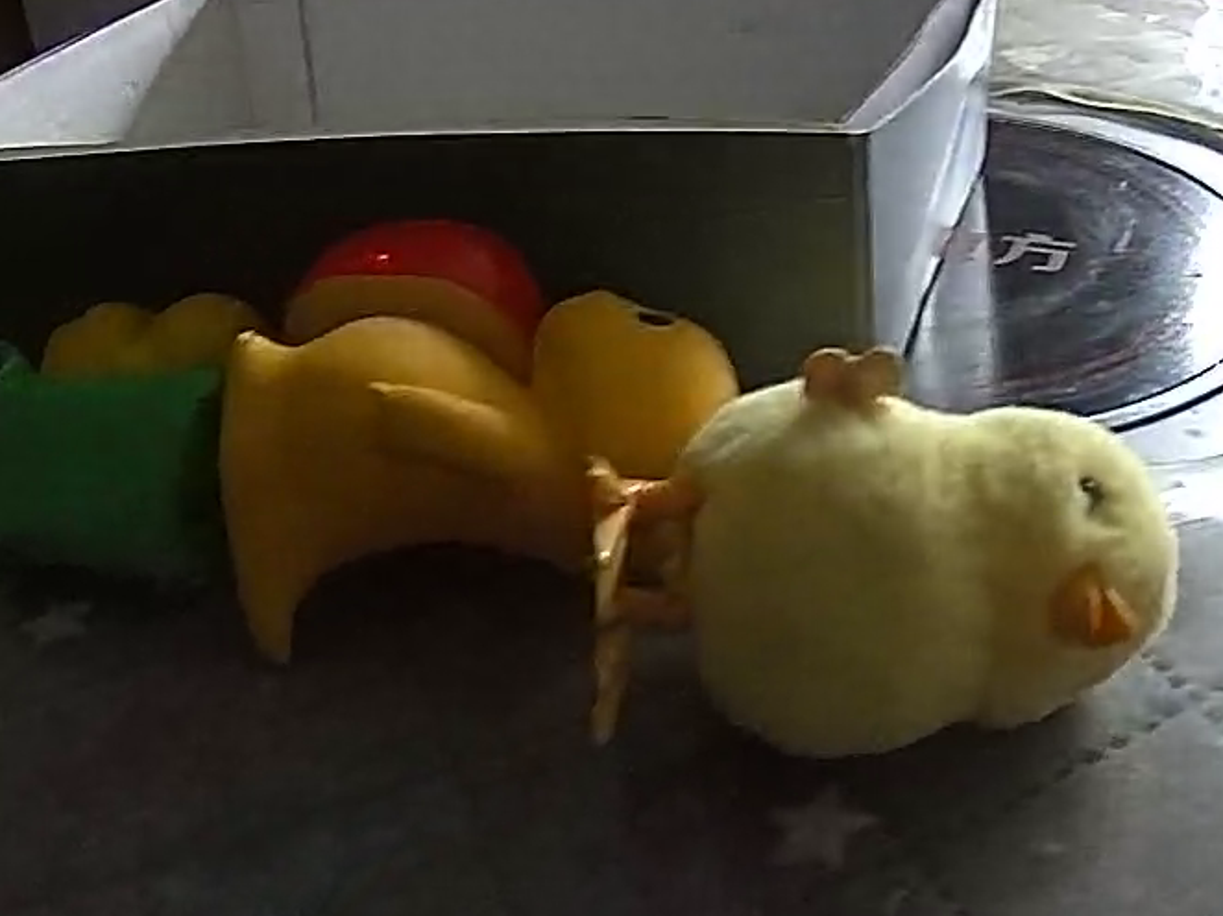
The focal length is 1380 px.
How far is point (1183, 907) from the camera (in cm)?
18.5
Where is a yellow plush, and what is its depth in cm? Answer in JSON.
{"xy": [896, 571], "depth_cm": 18.4}
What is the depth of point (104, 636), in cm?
25.5
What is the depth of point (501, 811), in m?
0.211
